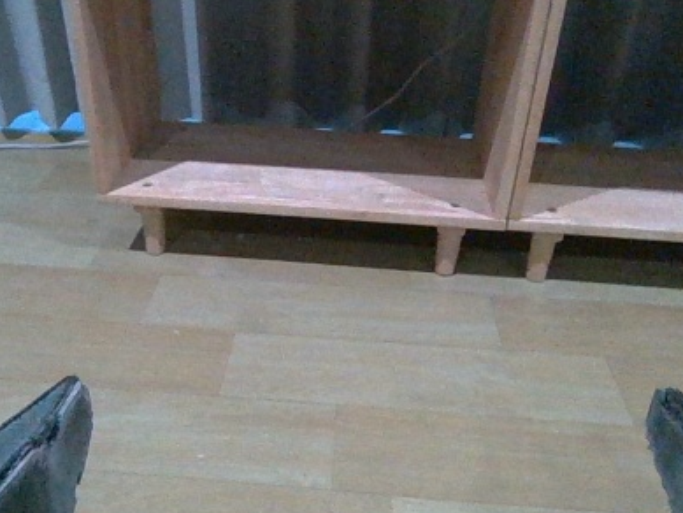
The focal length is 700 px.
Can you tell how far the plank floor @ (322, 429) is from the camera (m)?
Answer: 0.826 m
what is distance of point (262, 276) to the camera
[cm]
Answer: 108.3 cm
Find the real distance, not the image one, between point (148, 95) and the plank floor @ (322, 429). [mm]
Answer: 649 mm
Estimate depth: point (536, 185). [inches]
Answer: 43.9 in
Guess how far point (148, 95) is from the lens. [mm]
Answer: 1156 mm
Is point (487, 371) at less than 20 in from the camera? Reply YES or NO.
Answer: NO
